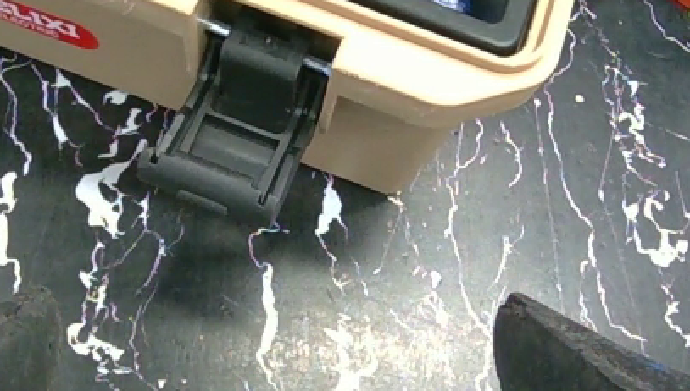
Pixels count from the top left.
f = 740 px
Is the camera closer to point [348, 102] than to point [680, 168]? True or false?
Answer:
True.
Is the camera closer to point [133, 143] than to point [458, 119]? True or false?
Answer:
False.
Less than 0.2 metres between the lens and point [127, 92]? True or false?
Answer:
False.
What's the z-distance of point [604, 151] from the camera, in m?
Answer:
0.445 metres.
